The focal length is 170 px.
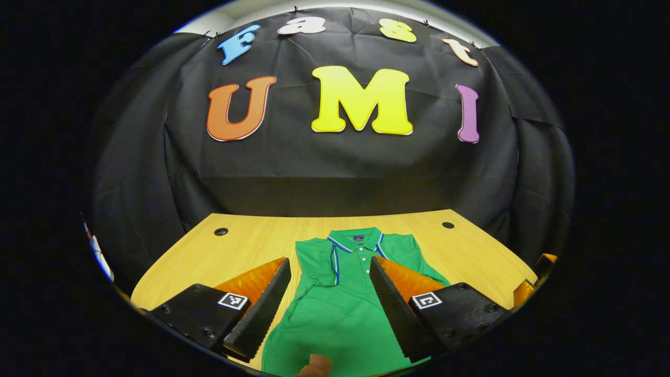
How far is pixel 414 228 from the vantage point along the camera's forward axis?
1.648ft

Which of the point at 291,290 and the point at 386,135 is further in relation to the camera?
the point at 386,135

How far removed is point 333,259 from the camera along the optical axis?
1.226 ft

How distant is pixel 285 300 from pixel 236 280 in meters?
0.224

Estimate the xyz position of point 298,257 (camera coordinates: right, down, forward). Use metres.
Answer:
(-0.087, 0.181, 0.383)

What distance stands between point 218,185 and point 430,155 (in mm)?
805

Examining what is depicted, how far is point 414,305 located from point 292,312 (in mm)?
258

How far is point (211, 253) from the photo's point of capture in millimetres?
345

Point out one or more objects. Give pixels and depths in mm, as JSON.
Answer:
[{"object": "green shirt", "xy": [340, 309], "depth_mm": 230}]

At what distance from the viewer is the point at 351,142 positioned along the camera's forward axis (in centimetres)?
51.0

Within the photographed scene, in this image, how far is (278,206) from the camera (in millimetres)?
583

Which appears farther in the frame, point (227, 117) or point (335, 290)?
point (227, 117)

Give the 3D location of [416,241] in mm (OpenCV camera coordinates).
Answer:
(245, 161, 429)

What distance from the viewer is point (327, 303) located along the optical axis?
24.3 centimetres

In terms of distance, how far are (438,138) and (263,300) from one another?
26.11 inches

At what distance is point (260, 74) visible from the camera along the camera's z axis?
439 mm

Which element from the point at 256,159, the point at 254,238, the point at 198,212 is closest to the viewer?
the point at 254,238

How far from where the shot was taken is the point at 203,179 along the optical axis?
0.532m
